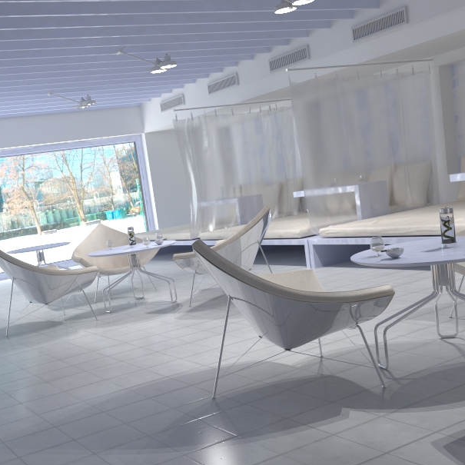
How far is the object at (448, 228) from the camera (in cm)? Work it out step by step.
Endpoints: (446, 206), (448, 244)
True size ≈ 17.9 cm
Size in the image = √((448 - 446)² + (244 - 206)²) = 38 px
Focal length ≈ 680 px
Distance from the camera = focal length · true size / size in the image = 680 · 17.9 / 38 = 320.3 cm
